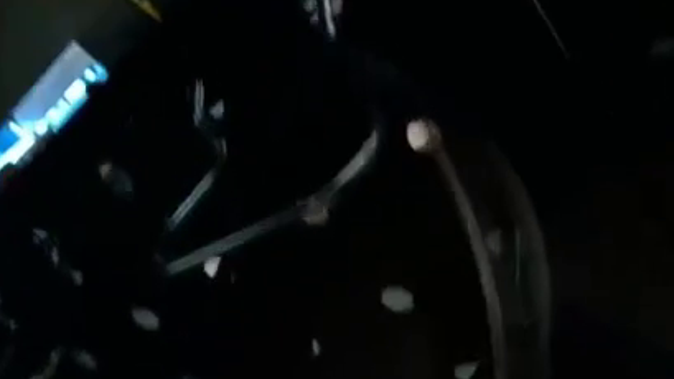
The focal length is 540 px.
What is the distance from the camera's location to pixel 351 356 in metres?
0.143

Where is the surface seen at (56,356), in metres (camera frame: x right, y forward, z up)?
(-0.084, 0.164, -0.050)

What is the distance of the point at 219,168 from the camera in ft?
0.391

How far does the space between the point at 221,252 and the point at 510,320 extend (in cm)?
7.2

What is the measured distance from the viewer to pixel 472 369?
137 millimetres

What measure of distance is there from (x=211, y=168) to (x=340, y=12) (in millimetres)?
45

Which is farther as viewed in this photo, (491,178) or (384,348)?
(384,348)

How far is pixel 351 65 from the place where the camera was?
0.101 meters

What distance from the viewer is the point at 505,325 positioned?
0.411ft

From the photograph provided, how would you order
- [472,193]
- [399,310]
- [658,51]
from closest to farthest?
[658,51], [472,193], [399,310]

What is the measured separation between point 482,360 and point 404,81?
0.251 ft

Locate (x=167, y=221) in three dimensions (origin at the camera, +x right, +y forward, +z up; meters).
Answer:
(-0.040, 0.130, -0.008)

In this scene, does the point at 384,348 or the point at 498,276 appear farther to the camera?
the point at 384,348

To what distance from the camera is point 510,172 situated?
0.106 metres

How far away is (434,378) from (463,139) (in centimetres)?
7.2

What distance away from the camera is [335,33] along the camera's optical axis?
0.098 metres

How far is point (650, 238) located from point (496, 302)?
36 millimetres

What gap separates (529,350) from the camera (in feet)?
0.418

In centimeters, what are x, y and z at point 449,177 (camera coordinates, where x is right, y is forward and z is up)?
(2.3, 10.9, 0.2)

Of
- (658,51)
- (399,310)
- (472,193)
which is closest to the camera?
(658,51)

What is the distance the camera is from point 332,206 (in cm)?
11.9

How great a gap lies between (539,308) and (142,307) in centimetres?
10.3

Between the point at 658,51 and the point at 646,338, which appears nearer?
the point at 658,51
